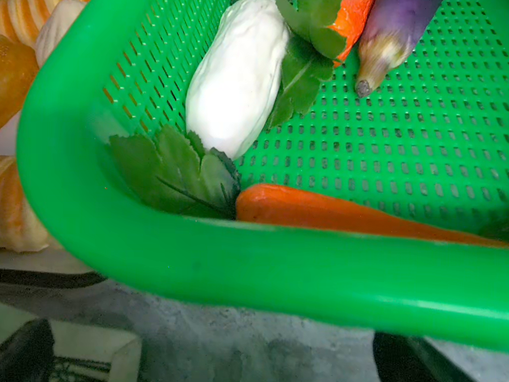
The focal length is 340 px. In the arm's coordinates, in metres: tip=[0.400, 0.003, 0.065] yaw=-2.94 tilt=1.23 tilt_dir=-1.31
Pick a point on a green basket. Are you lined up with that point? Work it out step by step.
Green basket: at (315, 281)
Where the gripper would land if lowered straight down: (212, 340)
Error right in the image: about 0.026 m
Error up in the image: about -0.002 m
Image right, in the arm's axes = (cos(yaw), sin(yaw)) = (cos(-2.94), sin(-2.94)) = (-0.980, -0.200)
Image up, in the arm's axes = (-sin(yaw), cos(yaw)) = (0.200, -0.980)
Move = error right * image right + error up * image up = 0.026 * (-0.980, -0.200) + (-0.002) * (0.200, -0.980) = (-0.026, -0.003) m
New position = tip + move = (0.400, 0.003) + (-0.026, -0.003) = (0.374, 0.000) m
Length of the move = sqrt((-0.026)^2 + (-0.003)^2) = 0.026 m
Lined up (within 0.02 m)? 0.026 >= 0.02, so no
